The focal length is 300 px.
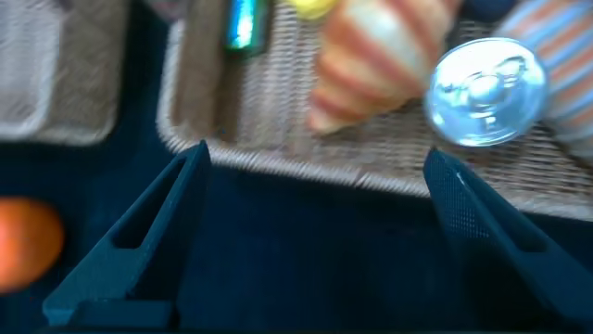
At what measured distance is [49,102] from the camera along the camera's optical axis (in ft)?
0.689

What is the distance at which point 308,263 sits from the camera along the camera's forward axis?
25.1 centimetres

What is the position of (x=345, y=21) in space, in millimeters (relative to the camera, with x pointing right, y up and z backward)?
(30, 87, -176)

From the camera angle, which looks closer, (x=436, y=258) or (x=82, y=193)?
(x=436, y=258)

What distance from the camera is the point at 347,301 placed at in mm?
248

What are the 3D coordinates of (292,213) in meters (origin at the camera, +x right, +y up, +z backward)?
(-0.002, -0.037, -0.253)

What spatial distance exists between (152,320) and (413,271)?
222 mm

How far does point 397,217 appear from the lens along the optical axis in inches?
9.55

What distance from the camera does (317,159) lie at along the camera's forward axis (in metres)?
0.248

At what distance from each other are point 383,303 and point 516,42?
0.671ft

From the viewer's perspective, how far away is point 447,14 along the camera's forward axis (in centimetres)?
17.3

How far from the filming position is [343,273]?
0.248m

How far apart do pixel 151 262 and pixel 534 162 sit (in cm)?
26.6

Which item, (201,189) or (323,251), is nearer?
(201,189)

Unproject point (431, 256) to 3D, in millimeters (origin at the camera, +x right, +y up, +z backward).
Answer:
(109, -69, -239)

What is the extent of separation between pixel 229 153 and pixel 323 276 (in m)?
0.133

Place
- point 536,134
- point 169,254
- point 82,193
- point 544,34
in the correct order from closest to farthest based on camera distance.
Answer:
1. point 169,254
2. point 544,34
3. point 536,134
4. point 82,193

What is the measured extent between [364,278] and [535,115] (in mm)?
164

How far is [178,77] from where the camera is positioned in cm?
19.8

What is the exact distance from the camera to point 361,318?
0.246 metres

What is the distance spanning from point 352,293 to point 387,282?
0.098ft

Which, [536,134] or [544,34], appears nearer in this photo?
[544,34]

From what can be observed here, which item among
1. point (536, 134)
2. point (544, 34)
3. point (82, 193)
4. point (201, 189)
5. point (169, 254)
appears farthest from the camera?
point (82, 193)
